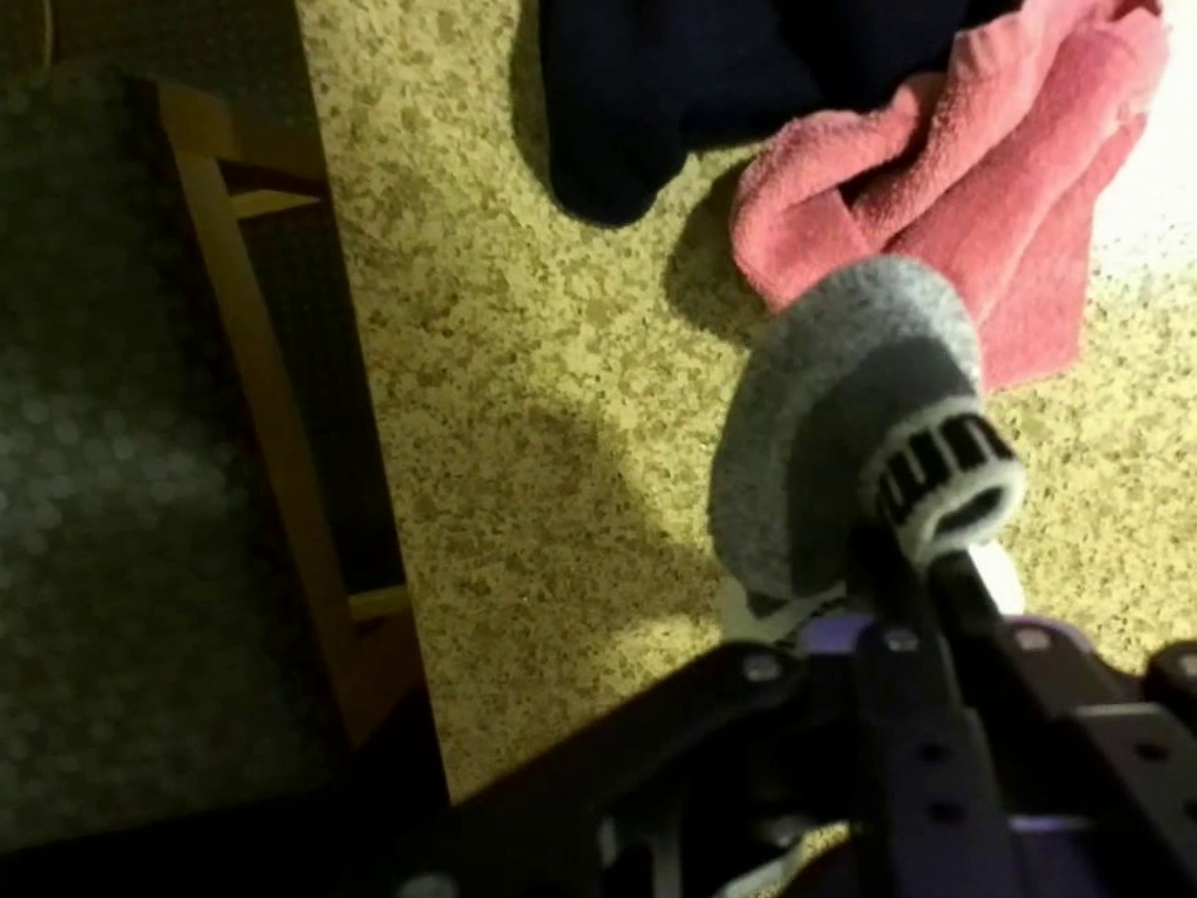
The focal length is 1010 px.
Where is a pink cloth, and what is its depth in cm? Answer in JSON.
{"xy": [954, 180], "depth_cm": 31.4}
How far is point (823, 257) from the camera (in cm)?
32.7
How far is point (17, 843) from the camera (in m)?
0.639
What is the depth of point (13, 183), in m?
0.568
